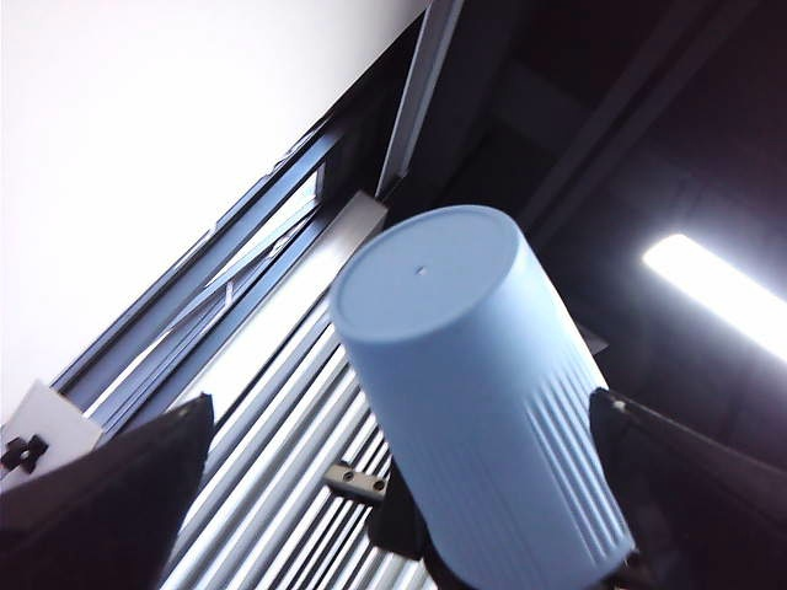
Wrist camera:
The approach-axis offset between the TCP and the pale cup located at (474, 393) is 3.1 cm.
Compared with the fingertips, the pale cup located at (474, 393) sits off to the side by 2.1 cm to the right.
